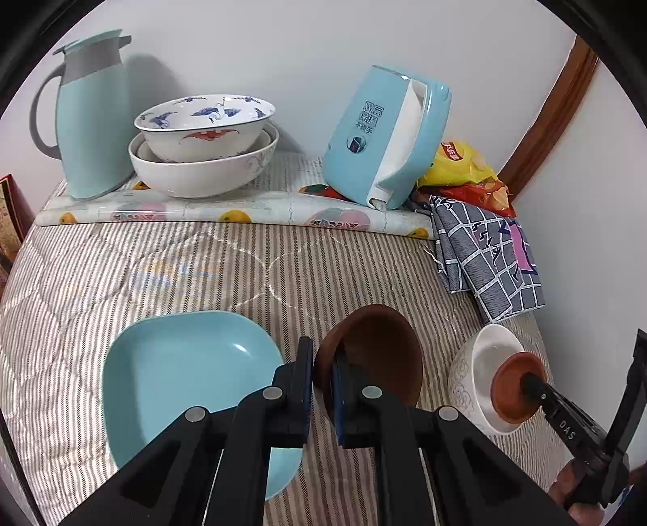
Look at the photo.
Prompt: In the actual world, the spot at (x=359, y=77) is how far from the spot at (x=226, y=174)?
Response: 28.0 cm

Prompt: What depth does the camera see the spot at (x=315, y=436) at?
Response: 17.6 cm

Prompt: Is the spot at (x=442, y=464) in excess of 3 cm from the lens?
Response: Yes

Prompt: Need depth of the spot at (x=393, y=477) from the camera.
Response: 4.2 cm

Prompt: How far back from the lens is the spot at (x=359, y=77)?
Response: 29.8 cm

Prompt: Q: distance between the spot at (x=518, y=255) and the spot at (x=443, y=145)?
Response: 24.5 cm

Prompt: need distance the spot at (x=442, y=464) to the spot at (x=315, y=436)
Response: 15.6 cm

